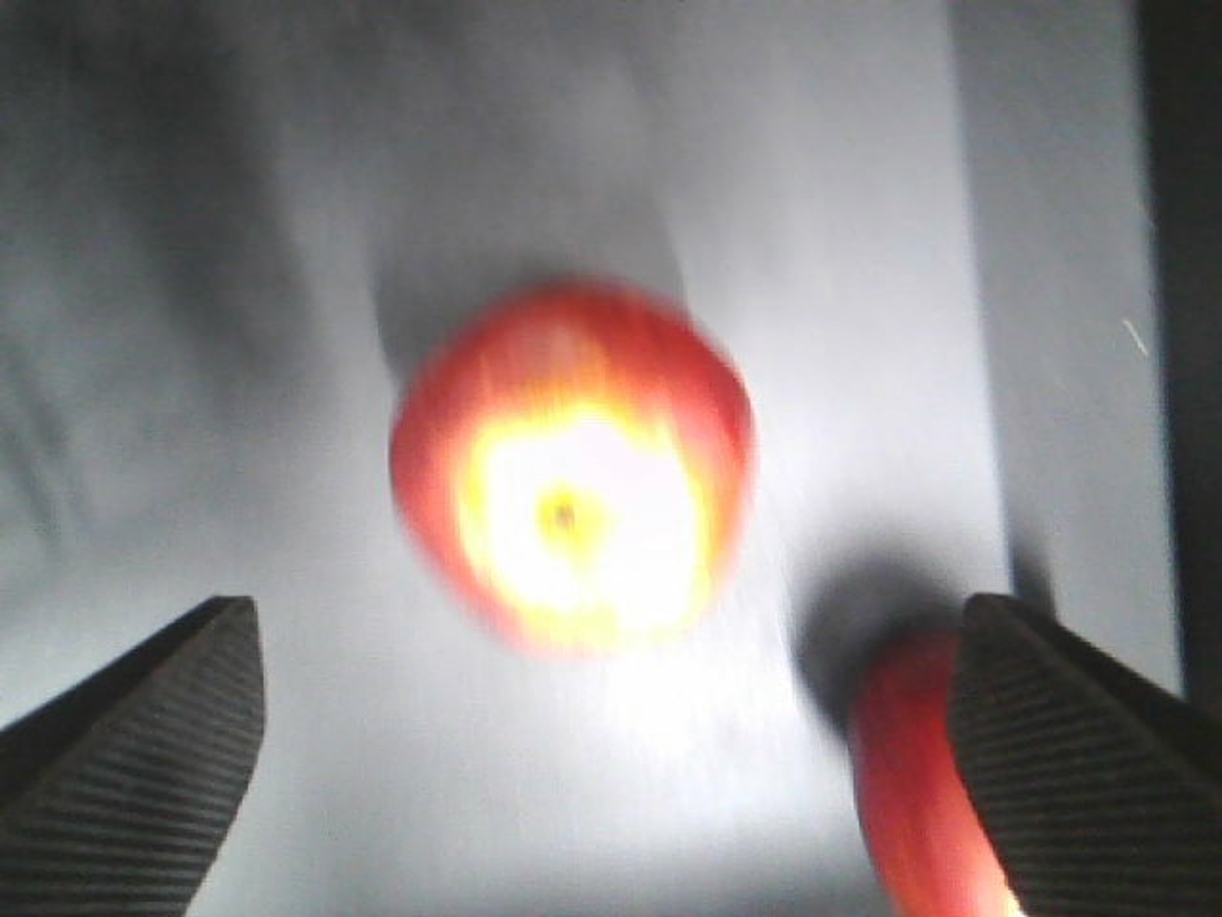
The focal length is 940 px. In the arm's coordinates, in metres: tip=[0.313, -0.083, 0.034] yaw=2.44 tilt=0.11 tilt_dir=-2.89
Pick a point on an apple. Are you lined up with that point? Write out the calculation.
Apple: at (569, 444)
Going straight down, the gripper lands at: (586, 522)
Gap right in the image ≈ -0.004 m
Gap up in the image ≈ 0.015 m
Image right, in the arm's axes = (cos(yaw), sin(yaw)) = (cos(2.44), sin(2.44)) = (-0.764, 0.645)
Image up, in the arm's axes = (-sin(yaw), cos(yaw)) = (-0.645, -0.764)
Move = gap right × image right + gap up × image up = -0.004 × (-0.764, 0.645) + 0.015 × (-0.645, -0.764) = (-0.007, -0.014) m
Goal = tip + move = (0.313, -0.083) + (-0.007, -0.014) = (0.306, -0.097) m
Length of the move = √((-0.007)² + (-0.014)²) = 0.016 m
Lined up (within 0.02 m)? 0.016 < 0.02, so yes
